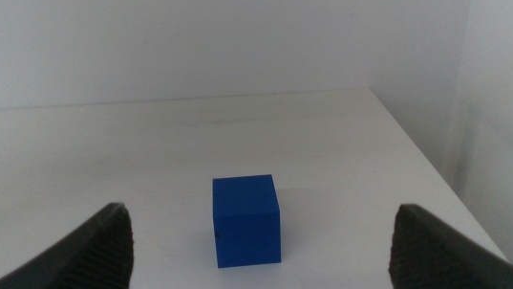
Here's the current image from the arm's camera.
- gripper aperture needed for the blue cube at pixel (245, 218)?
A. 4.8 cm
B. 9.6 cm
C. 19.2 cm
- A.
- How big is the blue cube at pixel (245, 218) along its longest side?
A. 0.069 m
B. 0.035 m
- A.
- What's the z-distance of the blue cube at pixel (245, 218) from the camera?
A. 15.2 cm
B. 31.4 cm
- B.
